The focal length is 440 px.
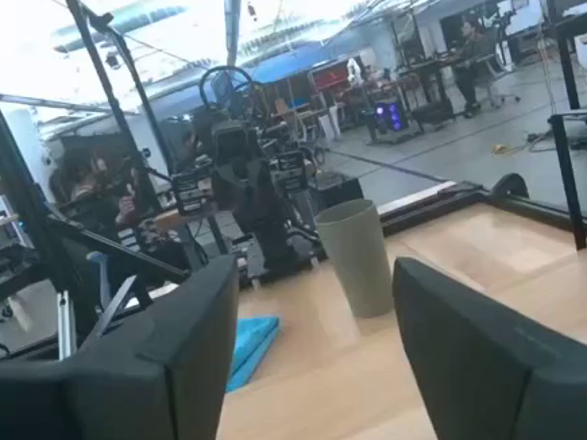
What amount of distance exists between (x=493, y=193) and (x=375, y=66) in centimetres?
352.0

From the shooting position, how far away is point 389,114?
403.0 centimetres

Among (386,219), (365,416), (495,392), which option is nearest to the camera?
(495,392)

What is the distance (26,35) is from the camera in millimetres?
3550

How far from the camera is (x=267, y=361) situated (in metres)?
0.52

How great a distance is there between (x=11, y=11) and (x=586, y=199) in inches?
174.20

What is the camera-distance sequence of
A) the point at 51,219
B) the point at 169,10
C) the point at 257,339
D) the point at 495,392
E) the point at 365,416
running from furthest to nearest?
1. the point at 169,10
2. the point at 51,219
3. the point at 257,339
4. the point at 365,416
5. the point at 495,392

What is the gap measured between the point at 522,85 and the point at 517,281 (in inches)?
159.33

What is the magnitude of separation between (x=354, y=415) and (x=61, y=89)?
416.5 cm

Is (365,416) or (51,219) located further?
(51,219)

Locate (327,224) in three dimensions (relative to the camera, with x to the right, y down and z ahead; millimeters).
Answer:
(38, 5, 502)

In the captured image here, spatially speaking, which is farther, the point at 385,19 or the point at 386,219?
the point at 385,19

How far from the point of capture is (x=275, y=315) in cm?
63.5

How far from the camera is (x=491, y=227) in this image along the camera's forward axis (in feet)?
2.17

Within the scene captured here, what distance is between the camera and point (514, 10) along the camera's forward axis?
3.75 metres

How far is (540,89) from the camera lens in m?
3.81

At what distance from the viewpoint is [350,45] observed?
3954 millimetres

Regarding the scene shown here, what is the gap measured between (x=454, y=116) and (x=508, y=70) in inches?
22.44

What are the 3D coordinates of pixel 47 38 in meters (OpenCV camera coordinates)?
(-2.096, -1.549, 3.612)

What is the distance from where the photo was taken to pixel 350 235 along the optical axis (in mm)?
501

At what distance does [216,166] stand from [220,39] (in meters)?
3.75

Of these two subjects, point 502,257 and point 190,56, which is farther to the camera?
point 190,56

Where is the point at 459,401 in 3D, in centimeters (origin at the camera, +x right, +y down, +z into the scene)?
(3.0, 3.3, 8.0)
